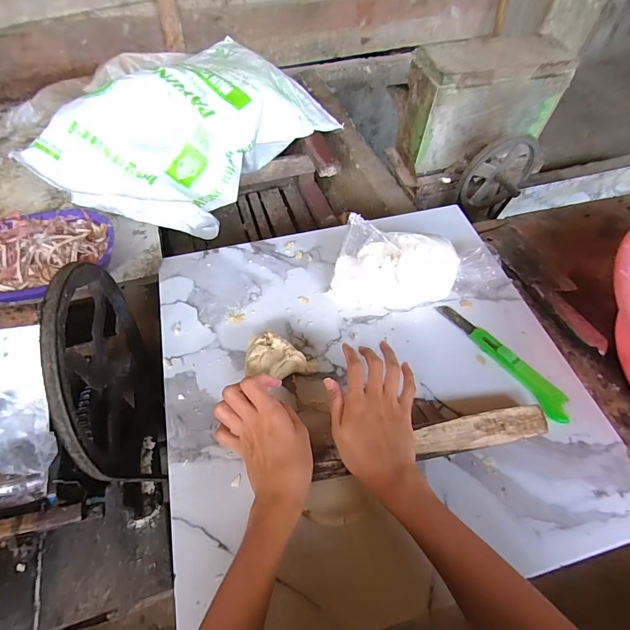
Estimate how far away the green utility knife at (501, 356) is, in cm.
48.1
